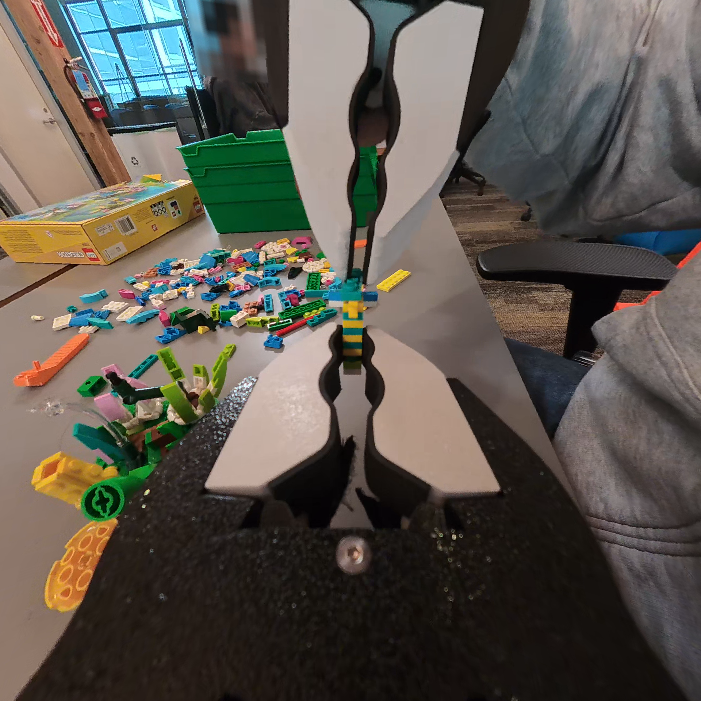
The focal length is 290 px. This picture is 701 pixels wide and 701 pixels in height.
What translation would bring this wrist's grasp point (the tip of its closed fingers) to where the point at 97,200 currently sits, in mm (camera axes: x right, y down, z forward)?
(-437, -249, 364)

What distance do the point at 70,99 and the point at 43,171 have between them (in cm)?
152.2

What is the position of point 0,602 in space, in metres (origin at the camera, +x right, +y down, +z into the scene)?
(-0.165, 0.119, 0.138)

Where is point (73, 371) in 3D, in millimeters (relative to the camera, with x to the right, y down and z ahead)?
(-248, 19, 264)

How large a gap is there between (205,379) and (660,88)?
0.349 m

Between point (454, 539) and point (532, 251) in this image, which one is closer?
point (454, 539)

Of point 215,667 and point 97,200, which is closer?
point 215,667

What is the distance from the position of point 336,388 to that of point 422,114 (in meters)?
0.100

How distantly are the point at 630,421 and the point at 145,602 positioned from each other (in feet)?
0.893

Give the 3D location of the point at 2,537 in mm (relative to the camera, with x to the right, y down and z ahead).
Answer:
(-190, 102, 160)

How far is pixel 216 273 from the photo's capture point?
1.306 ft

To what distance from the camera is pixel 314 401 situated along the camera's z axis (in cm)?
8.6

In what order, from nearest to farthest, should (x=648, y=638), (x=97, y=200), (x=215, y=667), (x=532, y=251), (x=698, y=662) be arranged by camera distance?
(x=215, y=667), (x=698, y=662), (x=648, y=638), (x=532, y=251), (x=97, y=200)

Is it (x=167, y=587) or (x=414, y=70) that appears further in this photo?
(x=414, y=70)

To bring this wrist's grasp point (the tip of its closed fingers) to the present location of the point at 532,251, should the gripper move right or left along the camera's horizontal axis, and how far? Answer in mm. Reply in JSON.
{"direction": "right", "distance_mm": 246}

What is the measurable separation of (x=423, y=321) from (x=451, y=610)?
0.838 feet

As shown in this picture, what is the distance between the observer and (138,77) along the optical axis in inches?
168.55

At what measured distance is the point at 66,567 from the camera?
0.122 metres

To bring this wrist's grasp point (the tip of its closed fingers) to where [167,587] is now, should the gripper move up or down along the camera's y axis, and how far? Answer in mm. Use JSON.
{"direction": "down", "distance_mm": 46}

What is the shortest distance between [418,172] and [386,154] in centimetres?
1.3

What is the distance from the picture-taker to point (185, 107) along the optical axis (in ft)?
13.164

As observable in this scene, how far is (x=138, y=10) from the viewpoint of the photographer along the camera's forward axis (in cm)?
394.2

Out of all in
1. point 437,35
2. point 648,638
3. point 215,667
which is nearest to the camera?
point 215,667

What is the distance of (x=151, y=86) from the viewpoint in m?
4.323

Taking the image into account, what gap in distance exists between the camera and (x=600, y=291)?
15.20 inches

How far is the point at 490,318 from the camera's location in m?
0.279

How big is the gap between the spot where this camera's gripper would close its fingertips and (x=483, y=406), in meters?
0.075
